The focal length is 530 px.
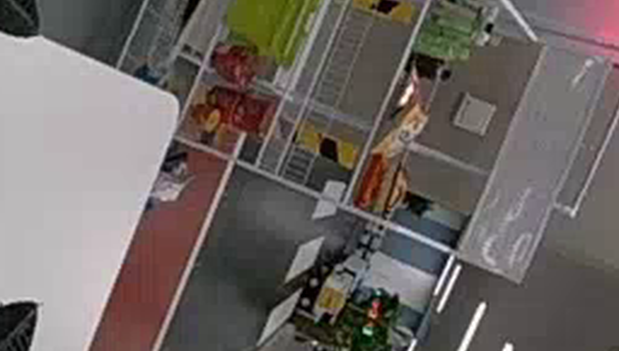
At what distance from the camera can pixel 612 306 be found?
4.277 metres

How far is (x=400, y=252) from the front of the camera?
10.313 metres

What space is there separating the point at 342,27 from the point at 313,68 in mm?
224

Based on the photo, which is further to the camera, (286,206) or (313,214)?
(313,214)

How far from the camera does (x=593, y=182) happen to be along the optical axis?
2051 mm

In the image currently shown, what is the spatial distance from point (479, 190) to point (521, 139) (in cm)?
49.4

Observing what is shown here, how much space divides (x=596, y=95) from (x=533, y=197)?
35.8cm

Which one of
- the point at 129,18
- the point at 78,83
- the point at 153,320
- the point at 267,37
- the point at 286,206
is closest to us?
the point at 78,83

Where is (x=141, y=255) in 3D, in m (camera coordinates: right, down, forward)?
(-0.873, 0.414, 2.635)

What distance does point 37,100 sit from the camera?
38.0cm

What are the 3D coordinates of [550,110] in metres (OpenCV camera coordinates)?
(0.722, -0.199, 1.677)

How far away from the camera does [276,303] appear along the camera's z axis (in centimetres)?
698.7

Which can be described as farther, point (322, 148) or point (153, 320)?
point (153, 320)

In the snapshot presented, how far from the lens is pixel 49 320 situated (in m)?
0.516

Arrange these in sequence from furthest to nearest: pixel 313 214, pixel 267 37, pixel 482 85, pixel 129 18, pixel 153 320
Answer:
pixel 313 214
pixel 153 320
pixel 482 85
pixel 129 18
pixel 267 37

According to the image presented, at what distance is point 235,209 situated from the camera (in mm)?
3712

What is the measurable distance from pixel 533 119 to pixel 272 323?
20.065ft

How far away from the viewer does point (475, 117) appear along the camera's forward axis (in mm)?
2115

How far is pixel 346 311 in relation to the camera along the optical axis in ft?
32.442

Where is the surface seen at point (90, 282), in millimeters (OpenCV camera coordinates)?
(-247, 120, 566)

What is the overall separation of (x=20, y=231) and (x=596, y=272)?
528.5 centimetres

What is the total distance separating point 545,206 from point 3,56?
1619 millimetres

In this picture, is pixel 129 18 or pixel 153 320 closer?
pixel 129 18
